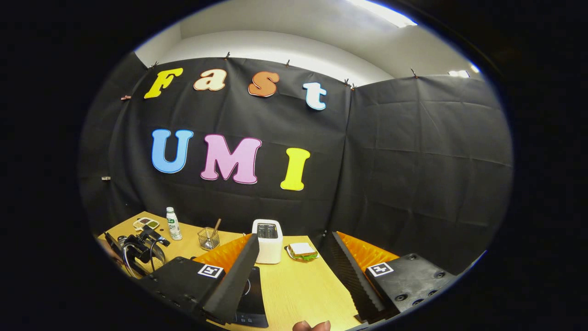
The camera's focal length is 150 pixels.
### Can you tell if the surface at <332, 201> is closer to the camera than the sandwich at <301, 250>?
No

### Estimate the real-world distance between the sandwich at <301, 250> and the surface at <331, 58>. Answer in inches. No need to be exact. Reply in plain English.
Straight-line distance, the sandwich at <301, 250> to the surface at <331, 58>: 81 inches.

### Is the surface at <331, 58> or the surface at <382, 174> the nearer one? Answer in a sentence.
Of the surface at <331, 58> and the surface at <382, 174>, the camera is closer to the surface at <382, 174>.

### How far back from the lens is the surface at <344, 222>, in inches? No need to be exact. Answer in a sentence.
From where the picture was taken, the surface at <344, 222> is about 39 inches away.

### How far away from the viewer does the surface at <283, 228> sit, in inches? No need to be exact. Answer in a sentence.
From the viewpoint of this photo, the surface at <283, 228> is 39 inches away.

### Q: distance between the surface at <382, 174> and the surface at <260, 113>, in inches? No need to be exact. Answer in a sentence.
The surface at <260, 113> lies at a distance from the surface at <382, 174> of about 37 inches.

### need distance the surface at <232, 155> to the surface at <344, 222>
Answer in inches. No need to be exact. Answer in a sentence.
The straight-line distance between the surface at <232, 155> and the surface at <344, 222> is 37 inches.

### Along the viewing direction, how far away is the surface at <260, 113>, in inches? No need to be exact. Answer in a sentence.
The surface at <260, 113> has a depth from the camera of 37 inches.

